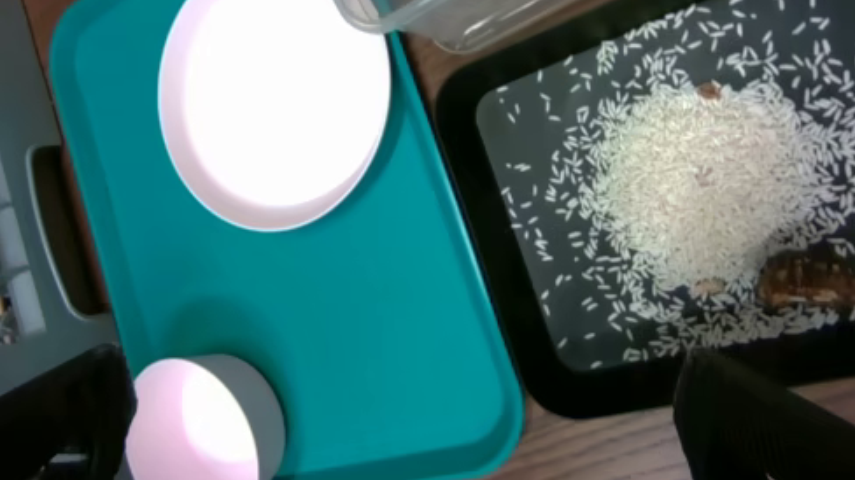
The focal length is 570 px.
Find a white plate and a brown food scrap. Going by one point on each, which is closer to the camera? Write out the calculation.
White plate: pixel (275, 74), depth ≈ 39.1 cm
Brown food scrap: pixel (813, 277), depth ≈ 25.3 cm
Comparison: 25.3 < 39.1
Closer to the camera: brown food scrap
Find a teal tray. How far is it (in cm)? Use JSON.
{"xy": [342, 300], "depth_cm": 37.7}
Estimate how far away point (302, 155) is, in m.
0.383
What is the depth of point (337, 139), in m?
0.371
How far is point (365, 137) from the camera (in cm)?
36.1
